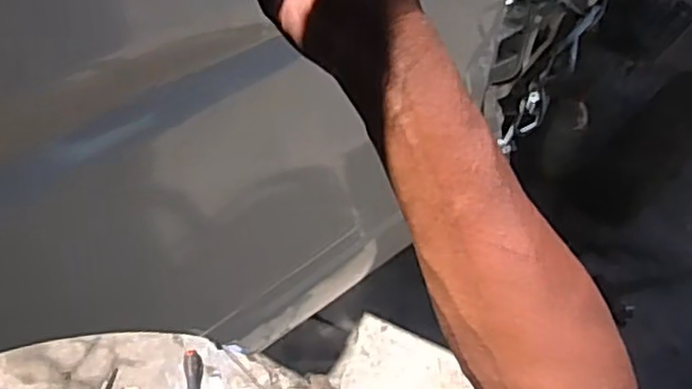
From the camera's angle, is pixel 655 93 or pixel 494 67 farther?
pixel 655 93

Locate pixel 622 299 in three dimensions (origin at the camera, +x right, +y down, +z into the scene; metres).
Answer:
(0.659, 0.249, 1.623)

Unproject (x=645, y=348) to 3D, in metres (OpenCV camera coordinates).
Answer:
(0.697, 0.359, 1.576)

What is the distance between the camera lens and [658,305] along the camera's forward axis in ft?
5.28

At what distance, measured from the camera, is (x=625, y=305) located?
1621mm

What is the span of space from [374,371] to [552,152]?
67.4 centimetres

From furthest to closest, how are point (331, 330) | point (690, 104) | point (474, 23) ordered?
point (690, 104)
point (331, 330)
point (474, 23)

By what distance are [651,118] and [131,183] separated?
1.25 metres

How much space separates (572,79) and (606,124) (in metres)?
0.15

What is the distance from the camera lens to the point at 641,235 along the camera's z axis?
66.04 inches

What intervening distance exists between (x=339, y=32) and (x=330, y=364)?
127.6 centimetres

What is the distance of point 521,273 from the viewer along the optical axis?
372 millimetres

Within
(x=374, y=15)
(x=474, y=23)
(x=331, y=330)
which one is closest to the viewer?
(x=374, y=15)

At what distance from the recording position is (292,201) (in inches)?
60.22

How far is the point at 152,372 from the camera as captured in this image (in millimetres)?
1548

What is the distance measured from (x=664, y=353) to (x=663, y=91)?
661 mm

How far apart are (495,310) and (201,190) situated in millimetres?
1126

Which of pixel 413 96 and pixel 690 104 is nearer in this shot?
pixel 413 96

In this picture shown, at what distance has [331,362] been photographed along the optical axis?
61.77 inches

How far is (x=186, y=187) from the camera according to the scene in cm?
141.9

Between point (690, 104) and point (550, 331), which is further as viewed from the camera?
point (690, 104)

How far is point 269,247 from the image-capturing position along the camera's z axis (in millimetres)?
1527

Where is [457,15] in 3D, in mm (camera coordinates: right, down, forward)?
(152, -242, 962)
